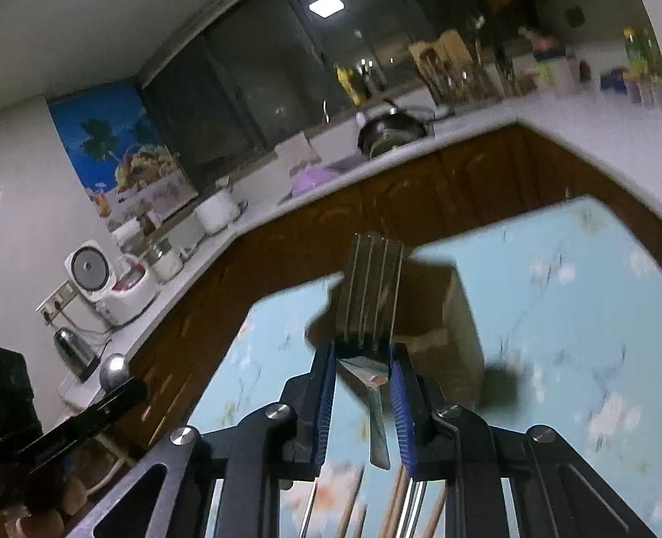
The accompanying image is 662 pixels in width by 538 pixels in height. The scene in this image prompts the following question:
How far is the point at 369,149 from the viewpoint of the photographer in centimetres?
129.8

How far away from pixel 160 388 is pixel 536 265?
3.669ft

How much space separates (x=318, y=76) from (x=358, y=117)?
0.541 metres

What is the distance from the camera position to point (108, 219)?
1.422 meters

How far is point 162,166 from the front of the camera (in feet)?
6.221

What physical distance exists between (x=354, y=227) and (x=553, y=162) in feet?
2.679

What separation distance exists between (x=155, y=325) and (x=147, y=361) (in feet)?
0.435

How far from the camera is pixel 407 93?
1.413 meters

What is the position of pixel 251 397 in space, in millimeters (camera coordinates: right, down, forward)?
(-128, 202, 460)

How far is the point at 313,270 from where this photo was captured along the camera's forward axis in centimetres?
148.5

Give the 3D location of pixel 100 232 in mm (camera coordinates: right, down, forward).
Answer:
(-1144, -174, 1246)

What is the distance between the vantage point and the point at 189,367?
107.2 centimetres

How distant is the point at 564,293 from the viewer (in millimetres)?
301

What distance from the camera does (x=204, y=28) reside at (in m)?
1.583

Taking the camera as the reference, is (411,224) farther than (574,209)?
Yes

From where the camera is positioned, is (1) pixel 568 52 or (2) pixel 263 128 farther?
(2) pixel 263 128

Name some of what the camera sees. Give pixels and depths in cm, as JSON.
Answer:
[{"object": "brown box", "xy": [448, 322], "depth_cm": 21.2}]

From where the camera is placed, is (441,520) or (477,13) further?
(477,13)
